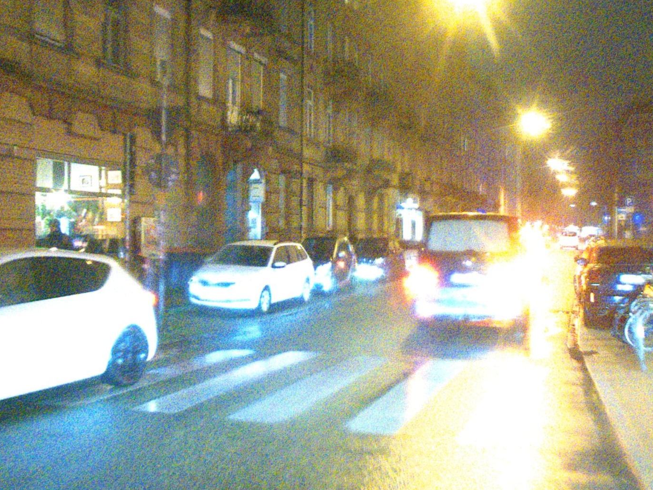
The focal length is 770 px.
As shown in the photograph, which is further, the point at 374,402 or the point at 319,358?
the point at 319,358

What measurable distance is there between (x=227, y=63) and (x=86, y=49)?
23.5 feet

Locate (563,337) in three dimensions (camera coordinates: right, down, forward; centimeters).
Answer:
(367, 137, 1191)

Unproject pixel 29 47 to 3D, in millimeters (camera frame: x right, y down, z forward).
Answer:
(-6158, -3900, 16050)

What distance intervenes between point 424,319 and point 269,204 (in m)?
16.2

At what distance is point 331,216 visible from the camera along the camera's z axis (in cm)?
3574

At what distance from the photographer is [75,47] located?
56.4ft

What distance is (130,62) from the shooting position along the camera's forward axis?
19.6 m

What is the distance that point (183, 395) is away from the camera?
732 cm

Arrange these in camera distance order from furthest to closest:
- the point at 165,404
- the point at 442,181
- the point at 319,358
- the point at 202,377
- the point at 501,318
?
the point at 442,181 → the point at 501,318 → the point at 319,358 → the point at 202,377 → the point at 165,404

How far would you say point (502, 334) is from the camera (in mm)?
12181

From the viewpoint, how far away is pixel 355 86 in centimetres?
3559

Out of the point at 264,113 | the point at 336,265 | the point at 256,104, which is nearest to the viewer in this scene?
the point at 336,265

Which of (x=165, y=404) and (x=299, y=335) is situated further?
(x=299, y=335)

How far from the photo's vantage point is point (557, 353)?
10.2 m

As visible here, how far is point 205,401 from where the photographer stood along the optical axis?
7.06 metres

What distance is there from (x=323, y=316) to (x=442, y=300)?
3.51 meters

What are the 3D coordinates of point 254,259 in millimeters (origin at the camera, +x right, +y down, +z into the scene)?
(-1528, 290, 16415)

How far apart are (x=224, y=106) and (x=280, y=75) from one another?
522cm

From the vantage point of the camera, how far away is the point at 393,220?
45.5m

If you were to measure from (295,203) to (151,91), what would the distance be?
10.9 meters

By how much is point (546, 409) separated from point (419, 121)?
4295 cm
